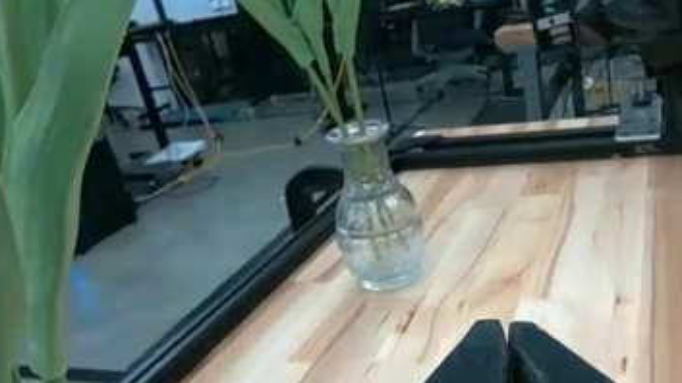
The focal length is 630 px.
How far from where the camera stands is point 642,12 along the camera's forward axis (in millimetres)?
508

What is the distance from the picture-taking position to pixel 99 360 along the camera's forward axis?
2.359 meters

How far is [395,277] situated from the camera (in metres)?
0.519

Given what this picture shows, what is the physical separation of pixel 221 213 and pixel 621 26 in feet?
10.624

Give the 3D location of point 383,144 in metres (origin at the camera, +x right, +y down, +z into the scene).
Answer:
(0.036, -0.037, 0.510)

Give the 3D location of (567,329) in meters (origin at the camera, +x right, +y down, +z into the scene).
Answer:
(0.155, 0.095, 0.406)

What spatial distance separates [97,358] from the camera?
237.9cm

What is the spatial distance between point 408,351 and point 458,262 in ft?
0.435

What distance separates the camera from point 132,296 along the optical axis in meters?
2.833

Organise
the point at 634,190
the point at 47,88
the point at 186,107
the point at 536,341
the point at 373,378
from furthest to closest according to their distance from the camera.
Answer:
the point at 186,107, the point at 634,190, the point at 373,378, the point at 47,88, the point at 536,341

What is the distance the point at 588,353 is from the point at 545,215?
0.766 feet

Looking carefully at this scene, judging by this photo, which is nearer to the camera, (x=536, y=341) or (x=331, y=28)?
(x=536, y=341)

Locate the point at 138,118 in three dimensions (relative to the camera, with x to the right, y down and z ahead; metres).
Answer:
(-1.614, -0.573, 5.508)

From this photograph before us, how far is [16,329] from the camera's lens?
0.421ft

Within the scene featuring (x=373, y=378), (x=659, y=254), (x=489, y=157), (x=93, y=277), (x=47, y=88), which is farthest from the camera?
(x=93, y=277)

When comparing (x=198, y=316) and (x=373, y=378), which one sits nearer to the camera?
(x=373, y=378)

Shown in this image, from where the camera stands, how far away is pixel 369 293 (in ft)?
1.736

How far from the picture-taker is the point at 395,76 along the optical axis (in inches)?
195.95

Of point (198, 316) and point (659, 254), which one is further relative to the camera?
point (198, 316)

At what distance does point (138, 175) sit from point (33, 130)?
4.276 meters

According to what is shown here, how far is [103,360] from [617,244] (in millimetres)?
2212

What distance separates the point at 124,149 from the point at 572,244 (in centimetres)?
486.2

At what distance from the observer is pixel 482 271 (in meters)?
0.515
